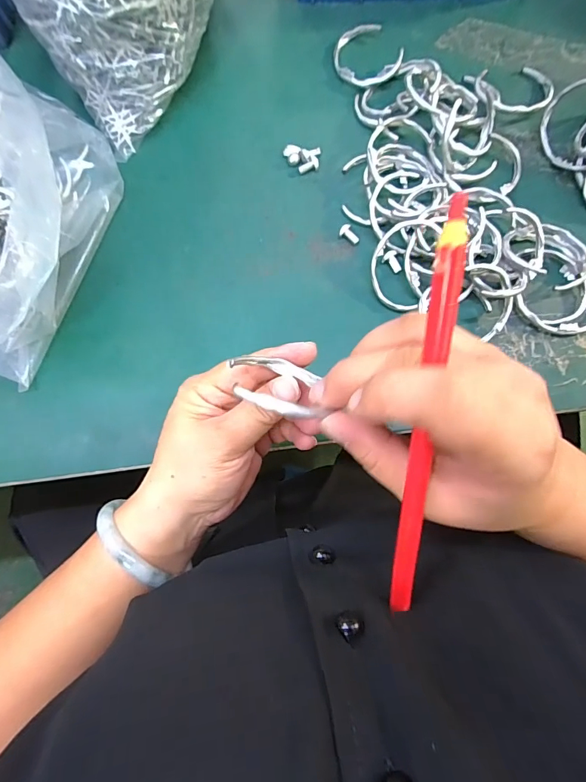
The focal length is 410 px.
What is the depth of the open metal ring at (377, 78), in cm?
36.6
